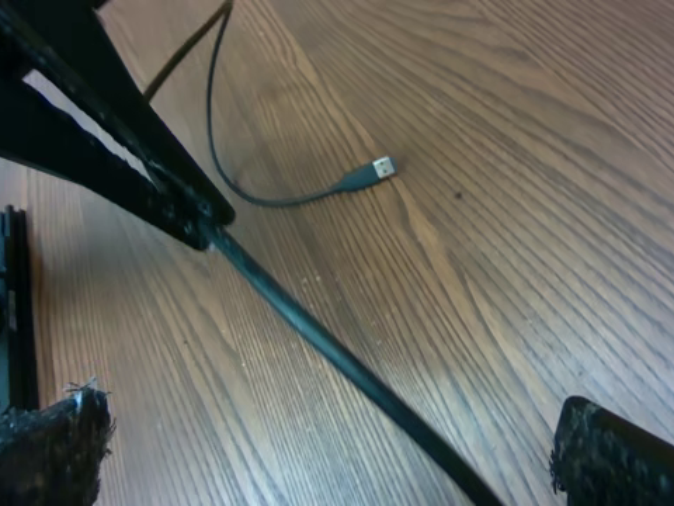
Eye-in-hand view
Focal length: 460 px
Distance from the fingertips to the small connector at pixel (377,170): 249 mm.
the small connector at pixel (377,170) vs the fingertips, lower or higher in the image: Higher.
